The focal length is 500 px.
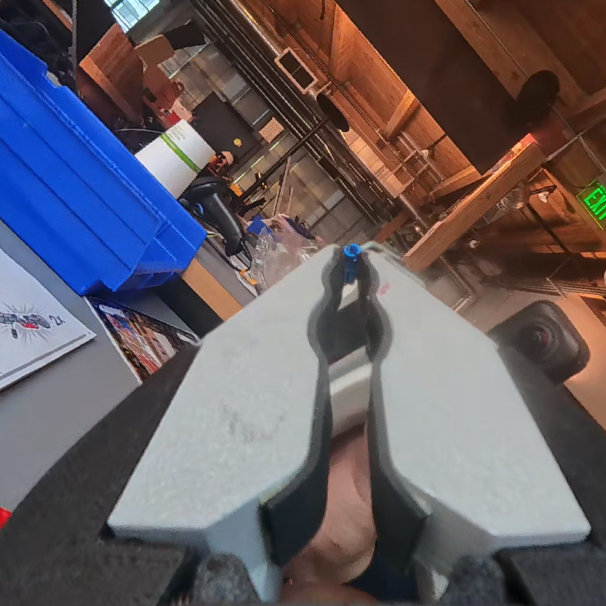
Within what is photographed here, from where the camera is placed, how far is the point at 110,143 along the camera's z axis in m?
0.636

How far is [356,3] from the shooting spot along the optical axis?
400.6 centimetres

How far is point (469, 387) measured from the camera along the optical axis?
3.30 inches

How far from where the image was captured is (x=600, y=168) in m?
3.856

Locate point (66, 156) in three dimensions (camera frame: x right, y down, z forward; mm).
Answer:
(-195, -125, 444)

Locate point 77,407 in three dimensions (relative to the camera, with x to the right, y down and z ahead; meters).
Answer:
(-0.137, 0.065, 0.329)

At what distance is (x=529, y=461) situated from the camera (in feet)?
0.230

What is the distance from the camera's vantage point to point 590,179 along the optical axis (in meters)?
3.896

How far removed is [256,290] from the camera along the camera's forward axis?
0.865 meters

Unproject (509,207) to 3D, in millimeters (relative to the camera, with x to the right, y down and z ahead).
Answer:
(2033, -928, 4592)

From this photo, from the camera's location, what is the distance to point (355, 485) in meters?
0.198

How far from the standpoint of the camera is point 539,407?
0.078 metres
